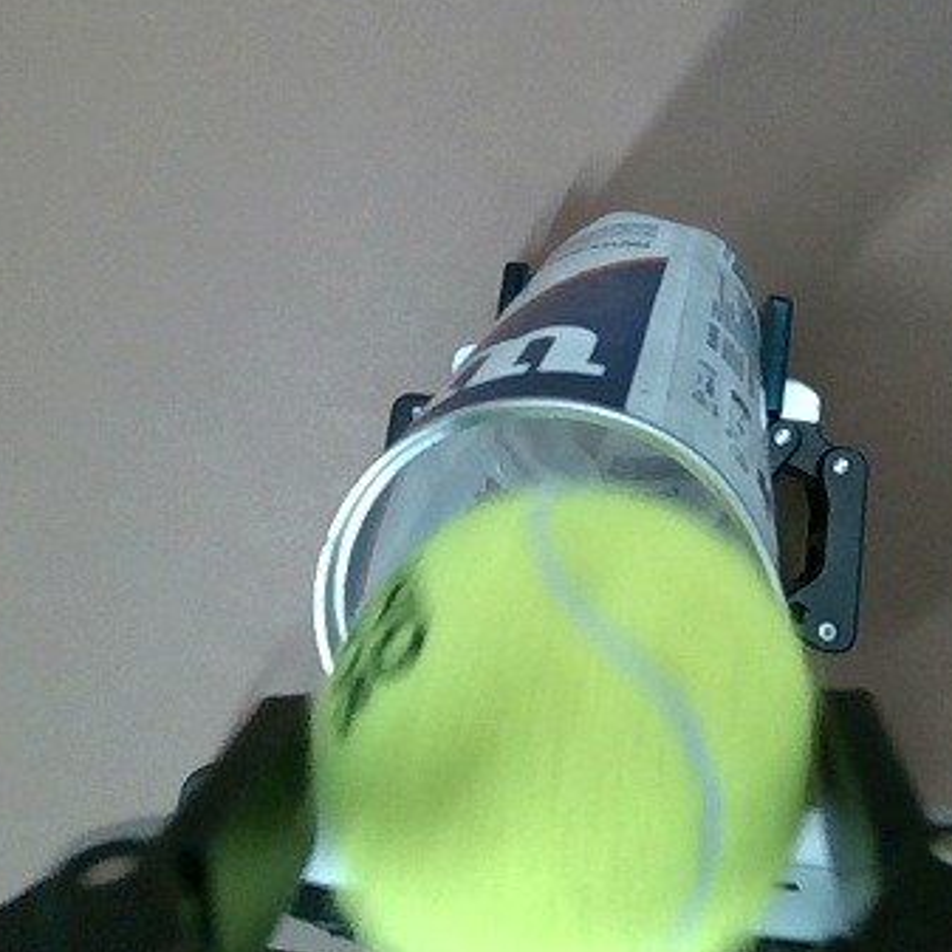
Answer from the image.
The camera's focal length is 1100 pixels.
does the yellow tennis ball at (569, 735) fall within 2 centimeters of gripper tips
no
